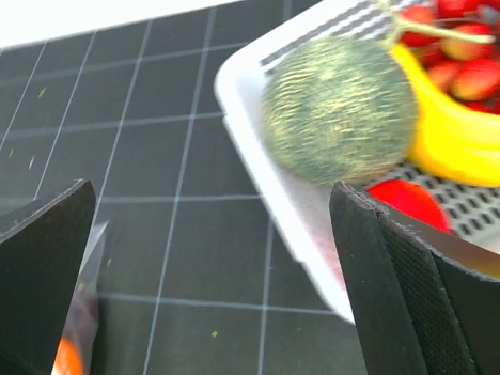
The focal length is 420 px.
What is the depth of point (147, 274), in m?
0.43
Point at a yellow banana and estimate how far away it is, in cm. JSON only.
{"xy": [483, 129], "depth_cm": 30.7}
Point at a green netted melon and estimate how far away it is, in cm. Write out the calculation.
Position in the image: (340, 108)
Endpoints: (263, 117), (415, 103)
Size in pixels = sqrt((415 - 263)^2 + (117 - 103)^2) = 153 px
True size: about 10.8 cm
Distance from the camera = focal length * true size / size in pixels = 420 * 10.8 / 153 = 29.6 cm
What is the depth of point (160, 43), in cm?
60.6
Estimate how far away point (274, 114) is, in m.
0.32
